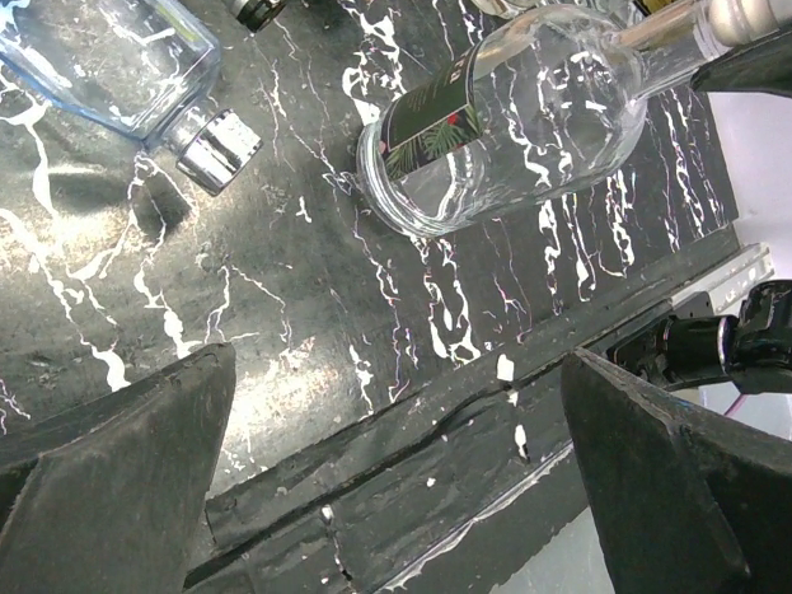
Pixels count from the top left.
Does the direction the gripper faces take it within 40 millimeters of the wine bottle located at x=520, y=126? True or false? false
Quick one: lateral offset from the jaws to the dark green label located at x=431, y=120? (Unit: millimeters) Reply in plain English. 17 millimeters right, more or less.
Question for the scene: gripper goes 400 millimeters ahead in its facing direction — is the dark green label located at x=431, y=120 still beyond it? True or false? false
